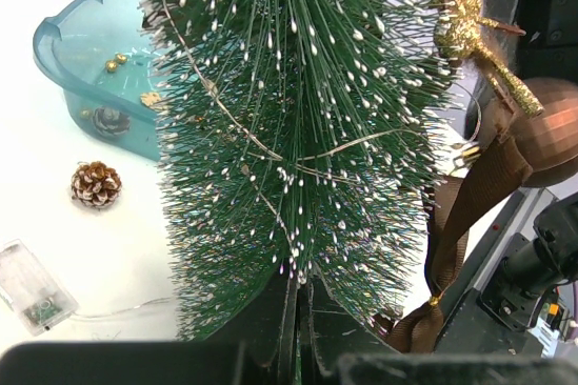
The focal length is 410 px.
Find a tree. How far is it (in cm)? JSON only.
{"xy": [309, 79], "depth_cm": 10.7}
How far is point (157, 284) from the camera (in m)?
0.38
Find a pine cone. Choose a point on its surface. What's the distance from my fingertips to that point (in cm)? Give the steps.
Where the fingertips would meet: at (297, 272), depth ~ 14.9 cm
Pine cone: at (96, 182), depth ~ 37.9 cm
Ahead = object depth - fingertip depth = 37.9 - 14.9 = 23.0 cm
Right of the fingertips ~ -18.5 cm
Down from the fingertips ~ -5.4 cm
Total distance = sqrt(ahead**2 + right**2 + down**2) = sqrt(23.0**2 + (-18.5)**2 + (-5.4)**2) = 30.0 cm
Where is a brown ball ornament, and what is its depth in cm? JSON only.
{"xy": [555, 140], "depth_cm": 16.1}
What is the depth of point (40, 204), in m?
0.38
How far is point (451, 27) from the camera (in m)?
0.11
